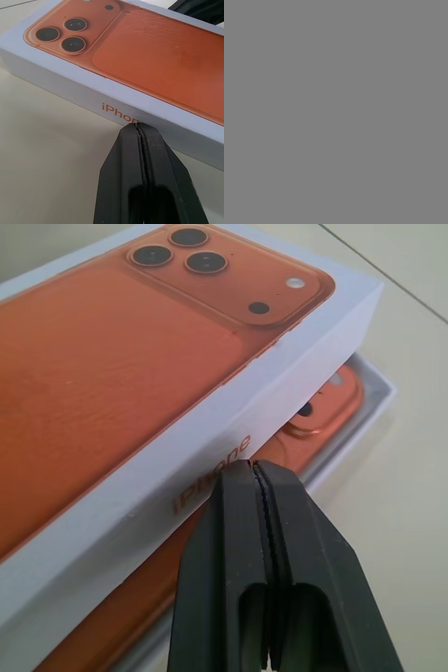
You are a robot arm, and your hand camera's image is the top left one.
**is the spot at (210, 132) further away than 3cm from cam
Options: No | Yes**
Yes

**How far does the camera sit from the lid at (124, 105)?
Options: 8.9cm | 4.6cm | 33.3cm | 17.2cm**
8.9cm

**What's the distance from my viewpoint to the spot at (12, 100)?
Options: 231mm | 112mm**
112mm

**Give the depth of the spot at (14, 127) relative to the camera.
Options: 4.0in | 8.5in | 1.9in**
4.0in

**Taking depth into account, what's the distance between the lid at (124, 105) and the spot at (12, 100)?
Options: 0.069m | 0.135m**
0.069m

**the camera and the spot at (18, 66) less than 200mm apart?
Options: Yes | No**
Yes

